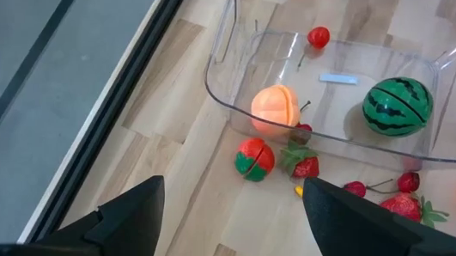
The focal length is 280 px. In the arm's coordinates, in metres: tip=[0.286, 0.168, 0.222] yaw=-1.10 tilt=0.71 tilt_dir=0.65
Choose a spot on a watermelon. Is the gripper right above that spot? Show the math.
Watermelon: at (397, 105)
Spot straight below the gripper: (249, 221)
Error right in the picture ~ 0.150 m
Error up in the picture ~ 0.102 m
Picture right, in the arm's axes = (cos(yaw), sin(yaw)) = (cos(-1.10), sin(-1.10)) = (0.454, -0.891)
Picture up, in the arm's axes = (-sin(yaw), cos(yaw)) = (0.891, 0.454)
Move = error right * picture right + error up * picture up = 0.150 * (0.454, -0.891) + 0.102 * (0.891, 0.454) = (0.159, -0.087) m
Target = tip + move = (0.286, 0.168) + (0.159, -0.087) = (0.445, 0.081) m
Distance to move = sqrt(0.159**2 + (-0.087)**2) = 0.181 m
Lined up (within 0.02 m)? 0.181 >= 0.02, so no
